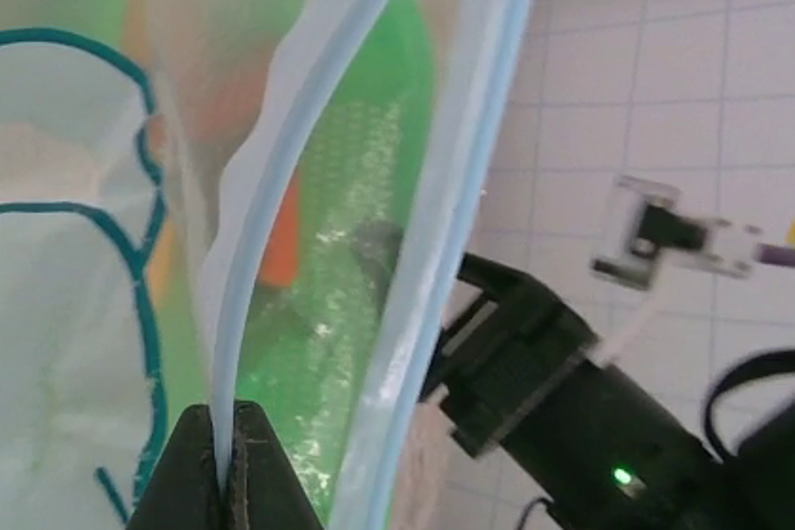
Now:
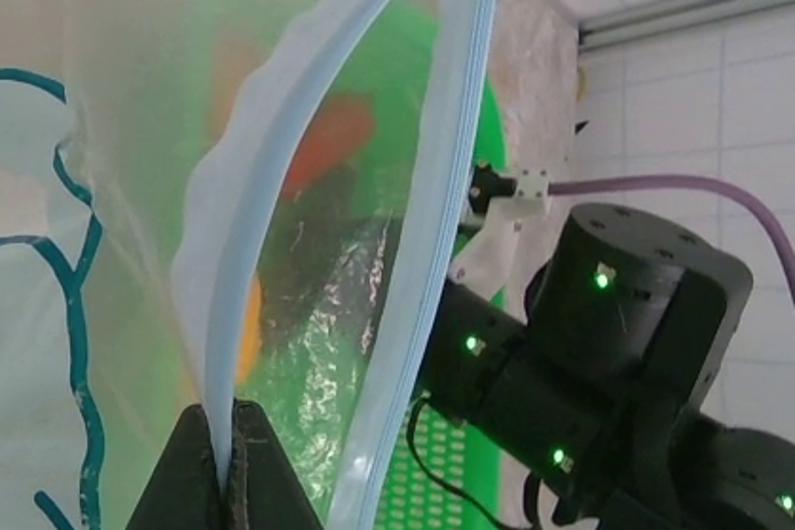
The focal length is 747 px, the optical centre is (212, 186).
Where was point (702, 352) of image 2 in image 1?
moved
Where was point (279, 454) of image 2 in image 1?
on the gripper
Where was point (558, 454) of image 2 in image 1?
moved
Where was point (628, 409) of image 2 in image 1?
moved
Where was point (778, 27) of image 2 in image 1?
out of view
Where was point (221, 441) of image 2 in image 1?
on the gripper
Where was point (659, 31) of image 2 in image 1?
out of view
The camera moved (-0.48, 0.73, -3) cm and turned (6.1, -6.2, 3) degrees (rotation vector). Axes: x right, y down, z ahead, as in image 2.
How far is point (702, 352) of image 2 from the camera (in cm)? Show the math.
In image 1: it moved, so can't triangulate
Depth by eye: about 28.3 cm
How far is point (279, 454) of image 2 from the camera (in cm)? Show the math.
In image 1: it moves with the camera, so can't triangulate
Depth by eye: about 7.7 cm
